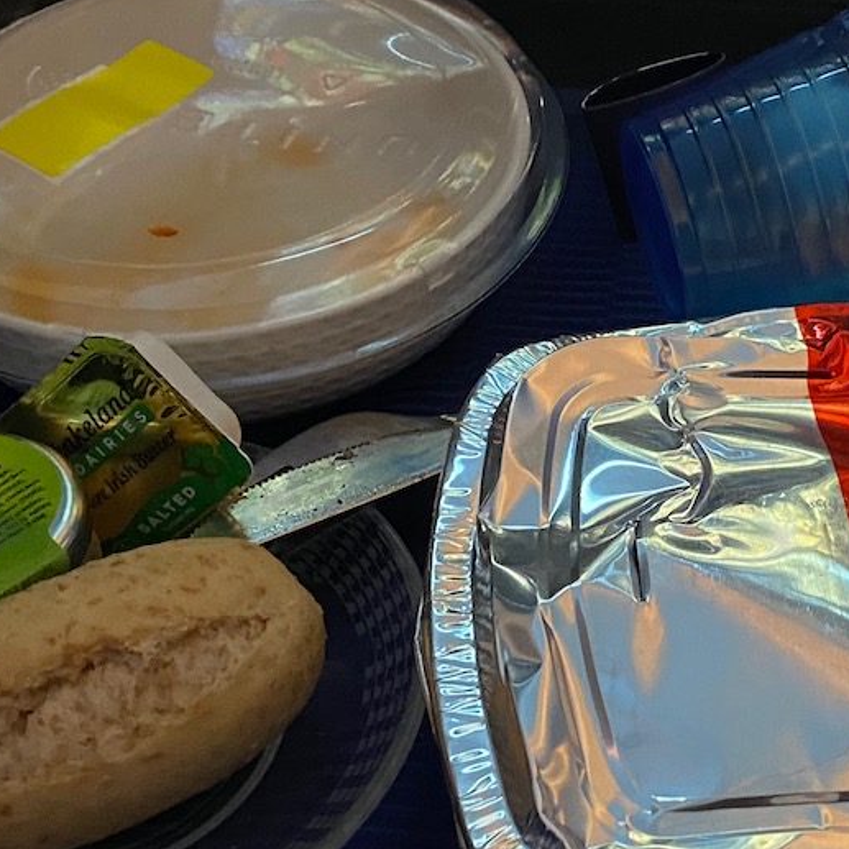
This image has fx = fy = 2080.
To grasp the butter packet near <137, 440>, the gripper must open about 40 mm.
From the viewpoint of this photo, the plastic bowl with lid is 451 mm away.
